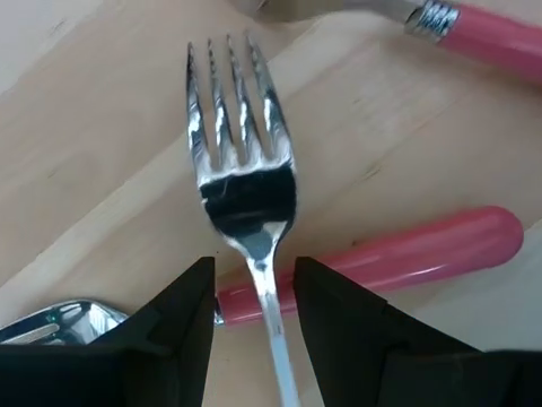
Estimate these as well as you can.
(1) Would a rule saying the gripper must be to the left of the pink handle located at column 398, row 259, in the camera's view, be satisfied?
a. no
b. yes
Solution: b. yes
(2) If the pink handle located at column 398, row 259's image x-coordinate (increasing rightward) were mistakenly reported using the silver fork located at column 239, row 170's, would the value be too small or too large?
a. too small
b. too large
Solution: a. too small
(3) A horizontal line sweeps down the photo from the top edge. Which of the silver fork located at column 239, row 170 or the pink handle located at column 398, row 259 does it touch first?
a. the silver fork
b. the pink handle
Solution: a. the silver fork
